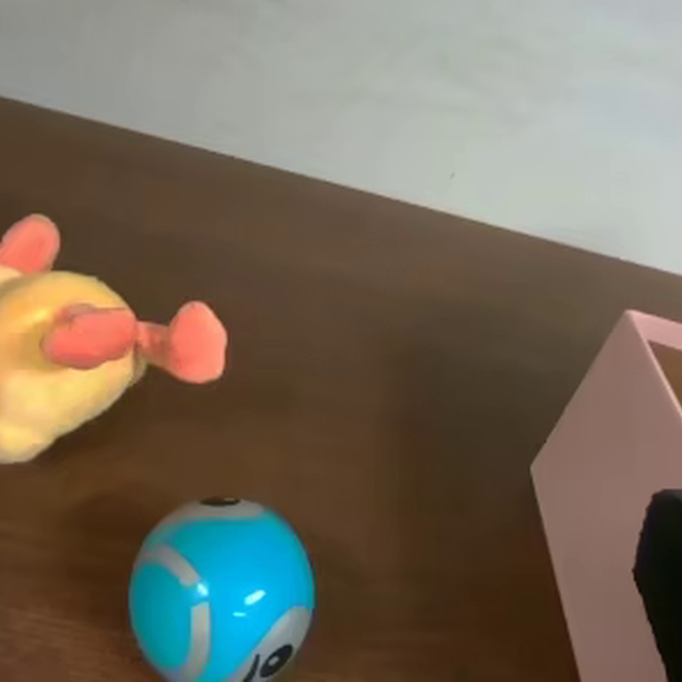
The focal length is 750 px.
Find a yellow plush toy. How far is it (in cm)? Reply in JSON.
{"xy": [42, 345], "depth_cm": 25.6}
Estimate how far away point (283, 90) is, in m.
0.585
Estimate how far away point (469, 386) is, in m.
0.425
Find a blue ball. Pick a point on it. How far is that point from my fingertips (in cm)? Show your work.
Where the fingertips would meet: at (286, 534), depth: about 9.5 cm
Blue ball: at (221, 575), depth: about 21.6 cm
Forward = object depth - fingertip depth = 21.6 - 9.5 = 12.1 cm
Right of the fingertips: about -2.0 cm
Down from the fingertips: about 5.5 cm
Distance = sqrt(forward^2 + right^2 + down^2) = sqrt(12.1^2 + (-2.0)^2 + 5.5^2) = 13.4 cm
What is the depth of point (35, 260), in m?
0.331
